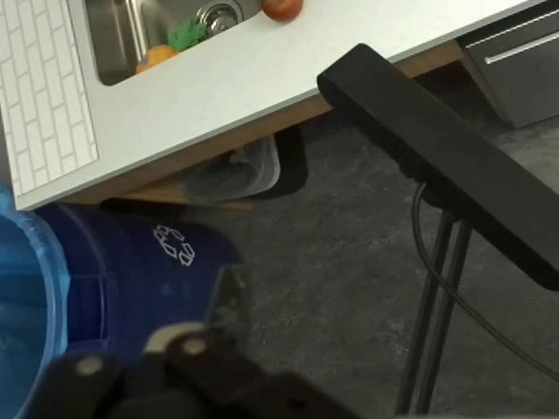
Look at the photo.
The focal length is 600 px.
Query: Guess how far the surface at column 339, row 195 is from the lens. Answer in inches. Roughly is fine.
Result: Estimated at 64 inches.
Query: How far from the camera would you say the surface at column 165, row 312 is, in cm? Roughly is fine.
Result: It's roughly 138 centimetres from the lens.
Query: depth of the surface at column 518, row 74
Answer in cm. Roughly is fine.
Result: It's about 101 centimetres away.
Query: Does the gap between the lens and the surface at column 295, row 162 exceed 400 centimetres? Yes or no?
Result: no
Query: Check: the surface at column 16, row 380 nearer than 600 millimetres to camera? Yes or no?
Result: no
